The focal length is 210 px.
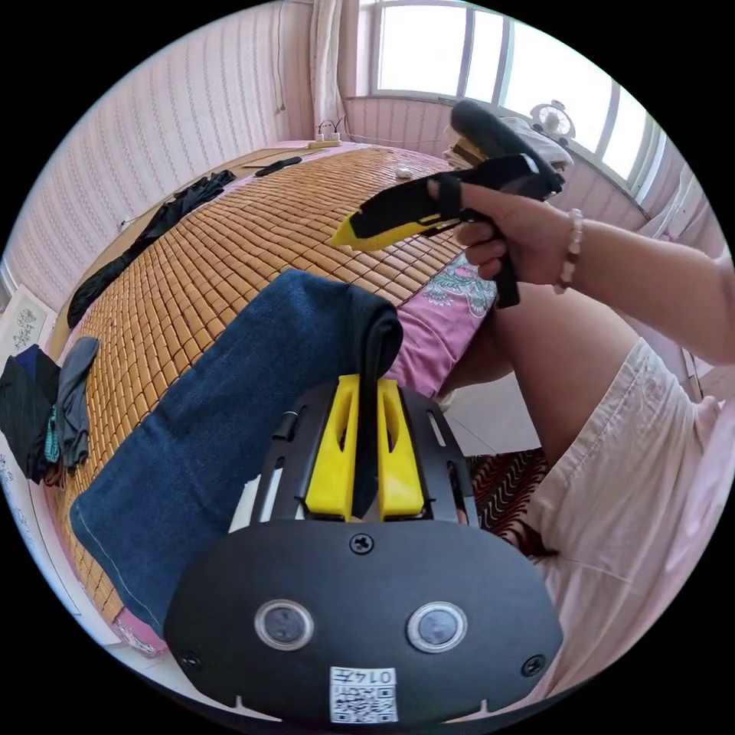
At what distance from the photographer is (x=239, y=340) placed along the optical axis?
233 millimetres

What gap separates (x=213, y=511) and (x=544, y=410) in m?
0.429

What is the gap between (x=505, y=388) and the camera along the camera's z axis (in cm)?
86.4

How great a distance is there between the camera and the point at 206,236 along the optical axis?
0.399 metres

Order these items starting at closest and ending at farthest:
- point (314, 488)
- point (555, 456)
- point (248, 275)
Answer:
1. point (314, 488)
2. point (555, 456)
3. point (248, 275)

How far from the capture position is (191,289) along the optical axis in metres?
0.318

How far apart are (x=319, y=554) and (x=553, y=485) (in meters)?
0.286

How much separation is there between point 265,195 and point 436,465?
80.2 centimetres

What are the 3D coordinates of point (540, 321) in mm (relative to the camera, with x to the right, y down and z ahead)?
(265, -84, 272)

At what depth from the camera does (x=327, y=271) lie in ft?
1.063

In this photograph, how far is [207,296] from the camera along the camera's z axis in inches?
12.10

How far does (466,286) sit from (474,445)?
2.086 feet

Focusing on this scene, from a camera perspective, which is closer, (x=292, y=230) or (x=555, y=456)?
(x=555, y=456)

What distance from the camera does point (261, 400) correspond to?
212 mm

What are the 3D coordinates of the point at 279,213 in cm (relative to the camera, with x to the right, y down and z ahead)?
(-23.1, -40.4, 42.1)

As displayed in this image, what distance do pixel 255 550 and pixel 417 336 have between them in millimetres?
279

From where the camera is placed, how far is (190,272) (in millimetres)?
342

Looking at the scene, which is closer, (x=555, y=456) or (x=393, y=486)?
(x=393, y=486)

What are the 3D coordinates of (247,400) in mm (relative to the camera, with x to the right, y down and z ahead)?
(-133, 27, 210)

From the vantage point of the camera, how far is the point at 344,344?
0.784ft

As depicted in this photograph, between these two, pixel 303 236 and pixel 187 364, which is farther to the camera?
pixel 303 236

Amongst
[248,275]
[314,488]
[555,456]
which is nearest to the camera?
[314,488]

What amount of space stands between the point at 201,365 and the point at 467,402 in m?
0.862
